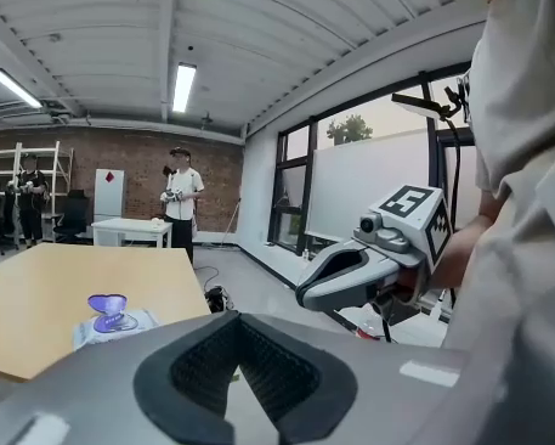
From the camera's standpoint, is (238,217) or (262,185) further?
(238,217)

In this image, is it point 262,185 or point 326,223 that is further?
point 262,185

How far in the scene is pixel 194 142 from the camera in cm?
367.2

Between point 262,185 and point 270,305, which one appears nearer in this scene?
point 270,305

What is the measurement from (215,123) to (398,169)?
12.306 feet

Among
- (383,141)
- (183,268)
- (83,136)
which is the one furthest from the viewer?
(83,136)

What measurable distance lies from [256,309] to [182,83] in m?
2.87

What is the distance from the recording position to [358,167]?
2187 mm

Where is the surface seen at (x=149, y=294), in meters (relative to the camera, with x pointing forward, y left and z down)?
(0.528, 0.448, 0.268)

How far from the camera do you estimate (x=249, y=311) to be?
1885mm

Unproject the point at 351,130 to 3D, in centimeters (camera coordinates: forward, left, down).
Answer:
(228.1, -101.1, -119.1)

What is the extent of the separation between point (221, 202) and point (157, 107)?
2.55m

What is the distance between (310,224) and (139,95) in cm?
370.4

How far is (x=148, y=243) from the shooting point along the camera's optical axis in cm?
333.1

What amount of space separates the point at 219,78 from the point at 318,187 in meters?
2.19

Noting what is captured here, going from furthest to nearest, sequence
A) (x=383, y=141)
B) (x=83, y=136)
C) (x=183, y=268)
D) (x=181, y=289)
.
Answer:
(x=83, y=136) > (x=383, y=141) > (x=183, y=268) > (x=181, y=289)

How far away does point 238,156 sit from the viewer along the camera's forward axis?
169.19 inches

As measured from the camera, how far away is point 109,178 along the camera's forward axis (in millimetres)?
2346

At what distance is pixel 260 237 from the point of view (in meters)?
3.63

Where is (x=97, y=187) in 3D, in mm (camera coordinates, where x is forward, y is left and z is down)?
(2238, 3128, -645)

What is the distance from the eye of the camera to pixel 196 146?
3703 millimetres

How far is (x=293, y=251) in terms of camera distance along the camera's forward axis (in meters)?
3.20

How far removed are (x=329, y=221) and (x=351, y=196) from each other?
473mm
